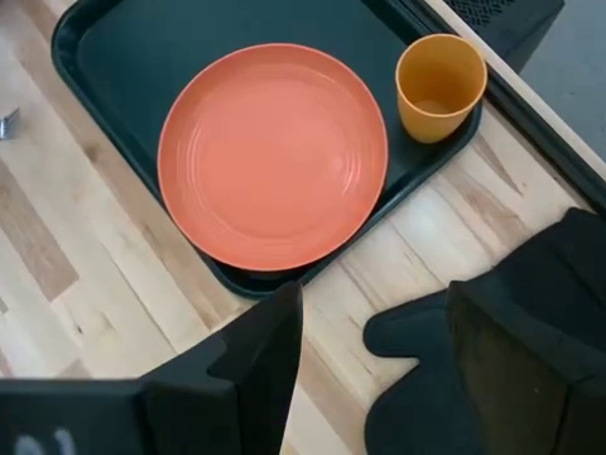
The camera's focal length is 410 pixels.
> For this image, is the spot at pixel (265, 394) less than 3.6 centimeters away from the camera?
no
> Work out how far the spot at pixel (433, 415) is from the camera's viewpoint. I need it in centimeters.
Close to 39.9 centimeters.
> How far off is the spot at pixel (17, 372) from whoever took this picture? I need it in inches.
It's about 19.3 inches away.
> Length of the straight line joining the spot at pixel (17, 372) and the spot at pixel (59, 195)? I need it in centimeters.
20.8 centimeters
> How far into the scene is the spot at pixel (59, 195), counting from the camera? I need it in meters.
I'd estimate 0.518 meters.
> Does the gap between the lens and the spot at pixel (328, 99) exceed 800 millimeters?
no
